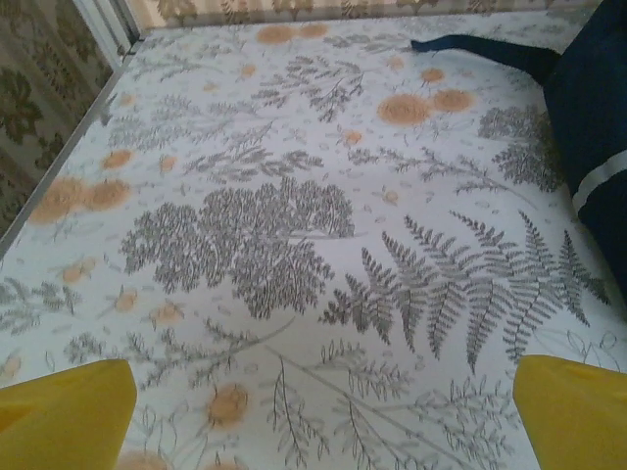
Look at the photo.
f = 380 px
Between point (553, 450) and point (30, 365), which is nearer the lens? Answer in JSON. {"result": "point (553, 450)"}
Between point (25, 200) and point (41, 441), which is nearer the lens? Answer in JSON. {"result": "point (41, 441)"}
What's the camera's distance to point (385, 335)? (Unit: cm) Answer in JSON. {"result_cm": 20.5}
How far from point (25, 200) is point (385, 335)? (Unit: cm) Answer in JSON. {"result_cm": 35.8}
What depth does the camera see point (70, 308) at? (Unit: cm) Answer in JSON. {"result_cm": 23.2}
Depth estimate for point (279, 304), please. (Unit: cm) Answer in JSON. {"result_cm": 22.1}
